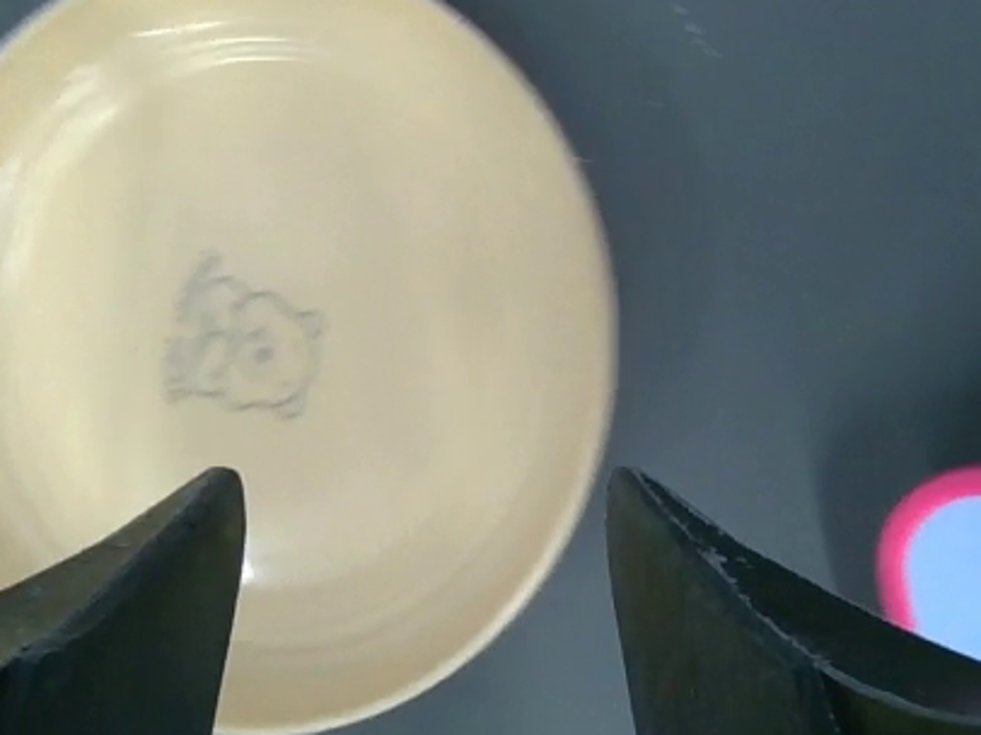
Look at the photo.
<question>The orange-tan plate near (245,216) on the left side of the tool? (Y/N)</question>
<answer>Y</answer>
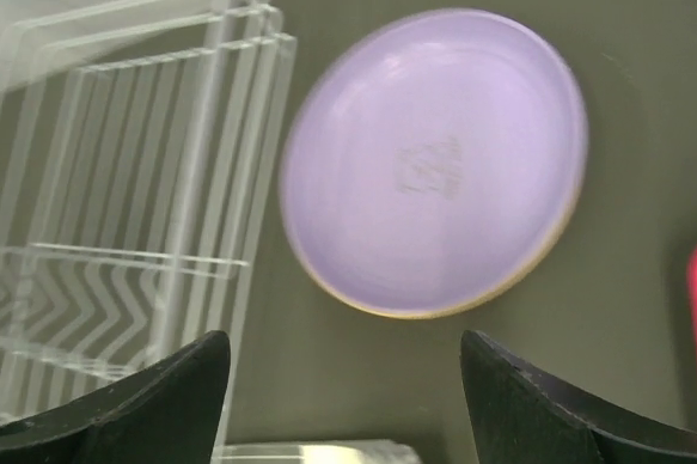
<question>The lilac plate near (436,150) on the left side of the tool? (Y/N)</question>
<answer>N</answer>
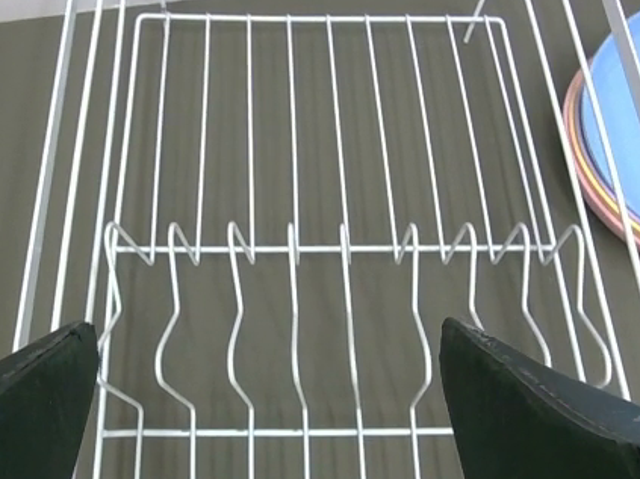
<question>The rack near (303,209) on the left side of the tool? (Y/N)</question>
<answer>N</answer>
